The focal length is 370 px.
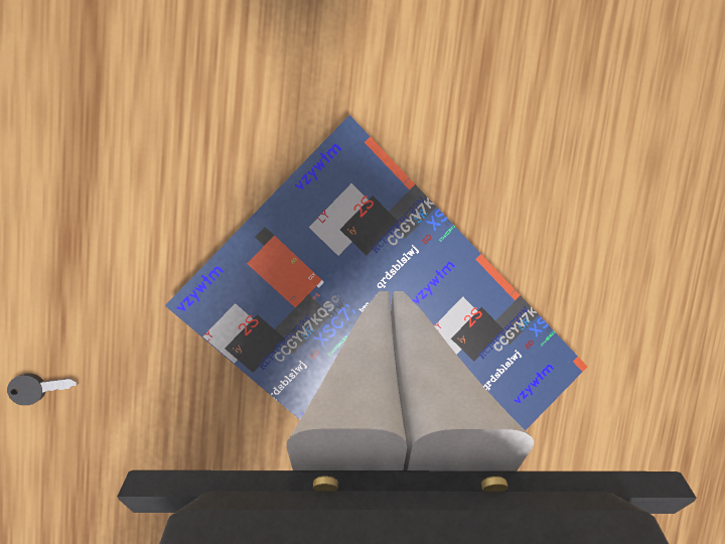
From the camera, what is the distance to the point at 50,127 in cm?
21.3

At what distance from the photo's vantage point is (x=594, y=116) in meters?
0.25

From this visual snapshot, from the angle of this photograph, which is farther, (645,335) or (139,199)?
(645,335)

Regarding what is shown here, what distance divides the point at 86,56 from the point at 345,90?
0.495 feet

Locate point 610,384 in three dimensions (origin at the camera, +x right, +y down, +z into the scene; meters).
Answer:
(0.187, 0.084, 0.275)

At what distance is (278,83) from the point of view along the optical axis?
8.84 inches

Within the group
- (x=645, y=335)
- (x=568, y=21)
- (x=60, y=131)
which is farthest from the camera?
(x=645, y=335)

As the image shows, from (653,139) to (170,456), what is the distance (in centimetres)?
39.6

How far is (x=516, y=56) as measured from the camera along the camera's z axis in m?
0.24

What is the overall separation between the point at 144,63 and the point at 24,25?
0.07 m

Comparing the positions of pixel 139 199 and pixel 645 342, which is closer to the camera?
pixel 139 199

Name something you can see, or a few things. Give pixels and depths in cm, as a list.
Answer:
- key [34, 388]: 22.5 cm
- book [350, 255]: 22.7 cm

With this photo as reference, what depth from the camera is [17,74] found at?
0.21 m

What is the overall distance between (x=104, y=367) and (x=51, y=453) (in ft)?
0.22

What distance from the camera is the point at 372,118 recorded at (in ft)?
0.77

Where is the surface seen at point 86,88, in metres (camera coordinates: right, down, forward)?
(-0.161, -0.107, 0.213)

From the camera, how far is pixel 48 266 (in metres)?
0.22

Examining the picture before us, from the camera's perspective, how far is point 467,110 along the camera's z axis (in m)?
0.24
